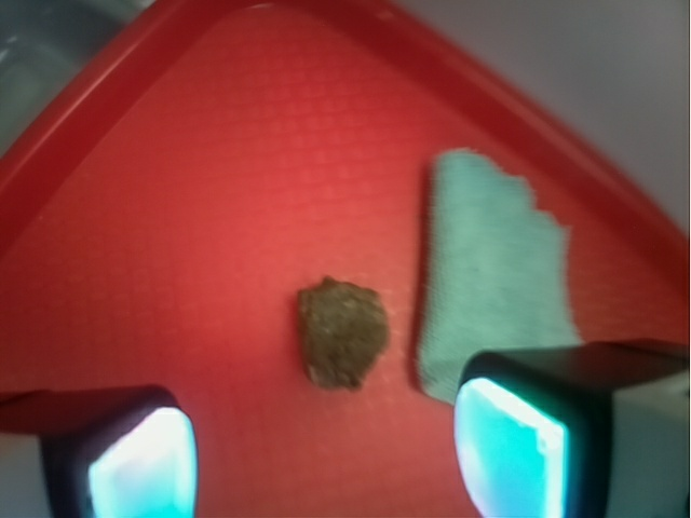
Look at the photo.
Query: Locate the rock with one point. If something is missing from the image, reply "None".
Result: [342, 332]
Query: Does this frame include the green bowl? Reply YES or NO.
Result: NO
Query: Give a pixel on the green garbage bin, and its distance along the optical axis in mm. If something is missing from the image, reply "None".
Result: None
